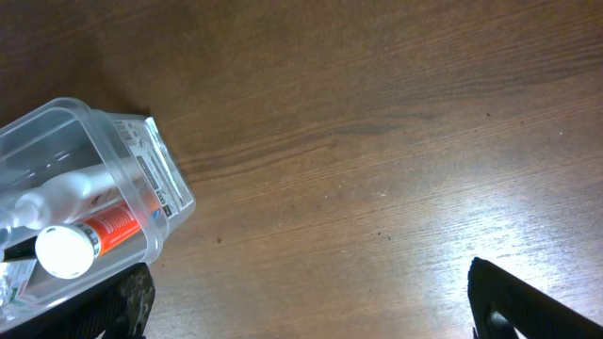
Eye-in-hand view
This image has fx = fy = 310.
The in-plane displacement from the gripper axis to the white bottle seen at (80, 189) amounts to 159 mm left and 34 mm down.
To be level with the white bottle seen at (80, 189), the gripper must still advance 120 mm.
